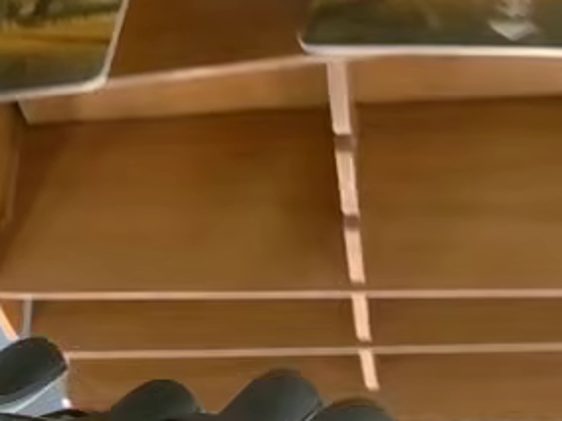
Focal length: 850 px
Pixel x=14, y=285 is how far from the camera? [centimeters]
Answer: 20.7 cm, roughly.
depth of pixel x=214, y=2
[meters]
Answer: 0.157 m.
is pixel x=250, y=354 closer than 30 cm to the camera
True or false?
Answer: True.
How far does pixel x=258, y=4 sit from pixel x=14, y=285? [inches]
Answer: 3.9 in
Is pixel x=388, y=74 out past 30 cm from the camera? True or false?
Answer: False.
